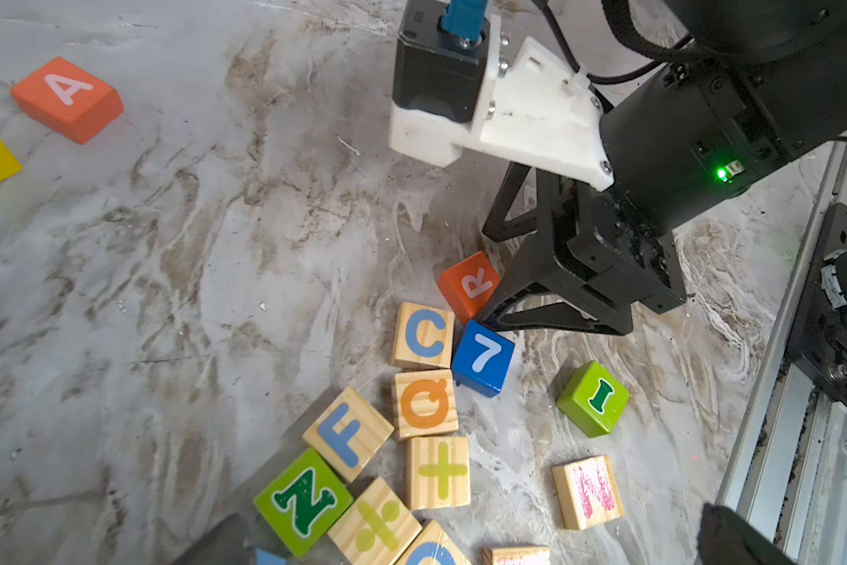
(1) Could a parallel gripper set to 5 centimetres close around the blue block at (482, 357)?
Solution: Yes
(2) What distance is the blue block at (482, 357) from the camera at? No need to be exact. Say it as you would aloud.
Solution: Twenty-four centimetres
